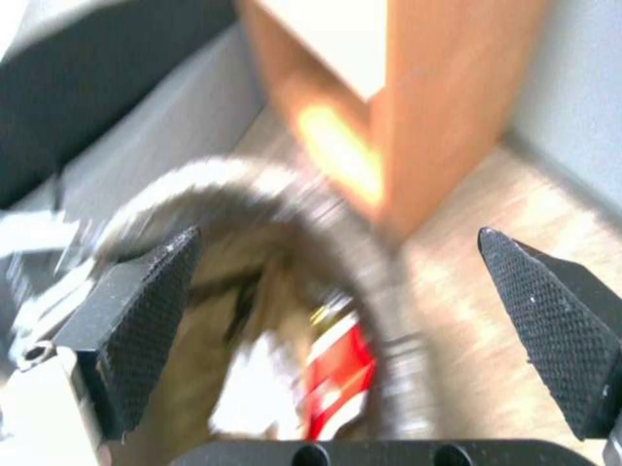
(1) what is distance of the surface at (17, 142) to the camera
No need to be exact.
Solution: About 20 inches
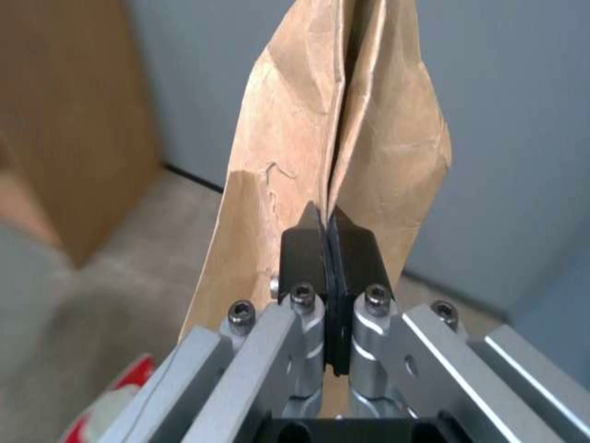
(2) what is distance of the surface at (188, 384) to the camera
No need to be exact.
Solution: About 3 inches
